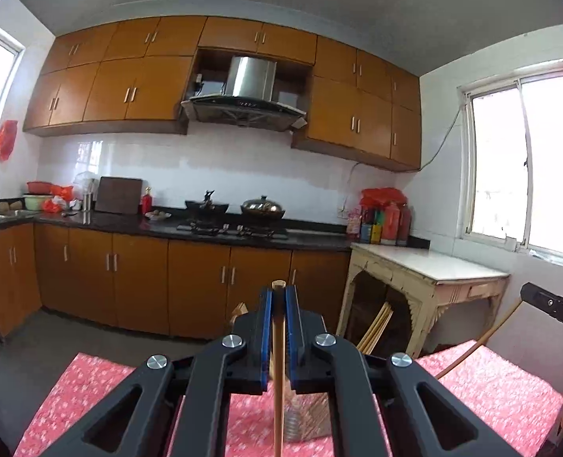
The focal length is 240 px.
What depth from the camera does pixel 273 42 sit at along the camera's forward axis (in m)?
1.47

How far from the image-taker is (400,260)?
114.2cm

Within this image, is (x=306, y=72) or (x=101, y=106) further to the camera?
(x=306, y=72)

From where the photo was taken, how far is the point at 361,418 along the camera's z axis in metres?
0.04

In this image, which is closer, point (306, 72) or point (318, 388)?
point (318, 388)

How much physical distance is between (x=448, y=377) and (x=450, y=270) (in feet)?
2.22

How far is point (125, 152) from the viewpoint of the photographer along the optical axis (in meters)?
1.67

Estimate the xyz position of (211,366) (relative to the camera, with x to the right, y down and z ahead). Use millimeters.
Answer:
(-21, 42, 63)

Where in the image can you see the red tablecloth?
(489,386)

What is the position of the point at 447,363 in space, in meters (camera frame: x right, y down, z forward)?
(0.492, 0.398, 0.513)

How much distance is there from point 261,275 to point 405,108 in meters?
1.87

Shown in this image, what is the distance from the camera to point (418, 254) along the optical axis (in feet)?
4.57

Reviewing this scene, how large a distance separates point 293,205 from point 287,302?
1.96 m

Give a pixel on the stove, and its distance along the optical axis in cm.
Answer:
(233,228), 159.8 cm

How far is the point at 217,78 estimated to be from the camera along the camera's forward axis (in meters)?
1.75

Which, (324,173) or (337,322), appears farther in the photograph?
(324,173)

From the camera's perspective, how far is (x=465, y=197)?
1463mm

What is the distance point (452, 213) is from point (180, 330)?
6.995ft

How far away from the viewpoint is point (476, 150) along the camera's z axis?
142.2cm
